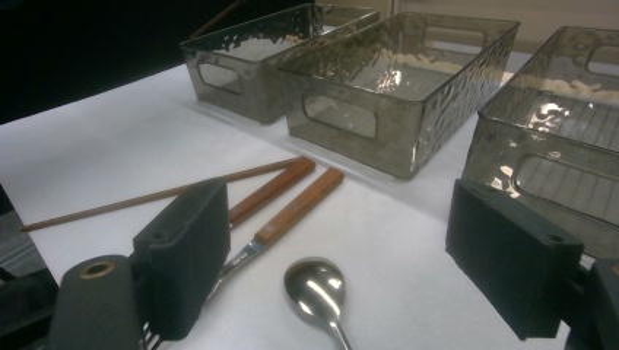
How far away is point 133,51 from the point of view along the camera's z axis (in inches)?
23.94

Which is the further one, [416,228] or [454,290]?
[416,228]

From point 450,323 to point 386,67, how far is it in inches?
15.27

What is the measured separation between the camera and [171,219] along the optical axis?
2.88 inches

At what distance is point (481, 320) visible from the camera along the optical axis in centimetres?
18.2

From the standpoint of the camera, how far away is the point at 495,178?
0.22m

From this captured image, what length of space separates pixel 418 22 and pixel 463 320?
1.341 feet

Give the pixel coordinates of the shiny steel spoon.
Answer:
[314,286]

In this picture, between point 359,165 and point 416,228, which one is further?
point 359,165

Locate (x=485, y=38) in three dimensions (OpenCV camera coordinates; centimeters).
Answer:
(22.8, -17.6, 40.7)

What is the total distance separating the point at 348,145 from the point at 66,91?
56.6cm

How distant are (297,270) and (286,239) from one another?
34mm

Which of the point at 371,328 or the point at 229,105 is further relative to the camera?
the point at 229,105

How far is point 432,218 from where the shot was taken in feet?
0.81

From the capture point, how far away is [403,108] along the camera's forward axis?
239mm

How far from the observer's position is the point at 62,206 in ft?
0.96

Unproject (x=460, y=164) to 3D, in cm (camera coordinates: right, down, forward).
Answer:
(14.0, -1.0, 29.3)

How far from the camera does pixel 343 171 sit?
0.984 ft
